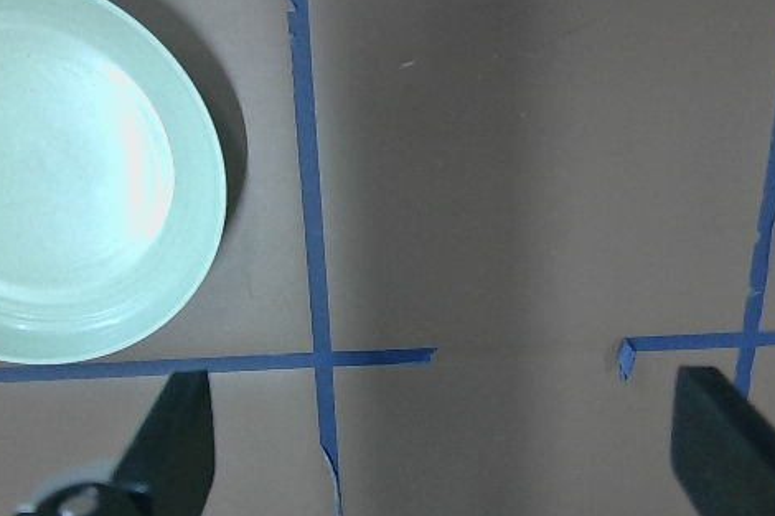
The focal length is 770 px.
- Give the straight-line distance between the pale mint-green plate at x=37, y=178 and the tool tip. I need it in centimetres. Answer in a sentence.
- Measured from the fingertips, the pale mint-green plate is 29.4 cm away.
